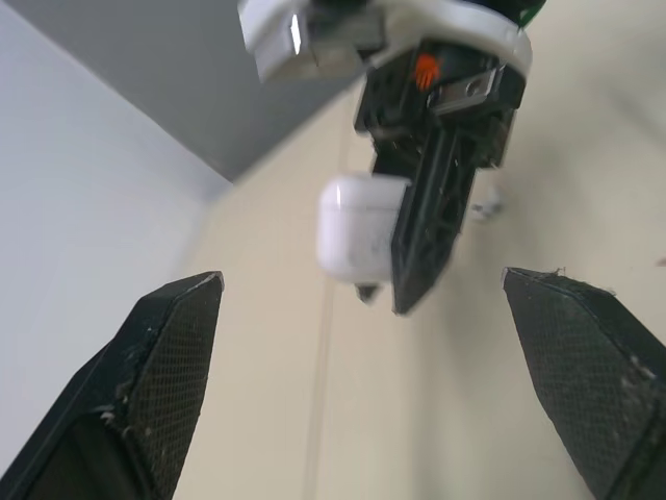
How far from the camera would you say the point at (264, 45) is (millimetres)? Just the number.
124

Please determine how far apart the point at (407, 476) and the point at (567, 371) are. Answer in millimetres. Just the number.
172

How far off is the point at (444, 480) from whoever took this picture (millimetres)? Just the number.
199

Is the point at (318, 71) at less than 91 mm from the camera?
no

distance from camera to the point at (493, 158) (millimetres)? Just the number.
159

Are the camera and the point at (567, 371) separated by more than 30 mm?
yes

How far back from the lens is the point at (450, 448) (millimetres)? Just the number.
207

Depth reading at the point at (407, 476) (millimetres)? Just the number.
216

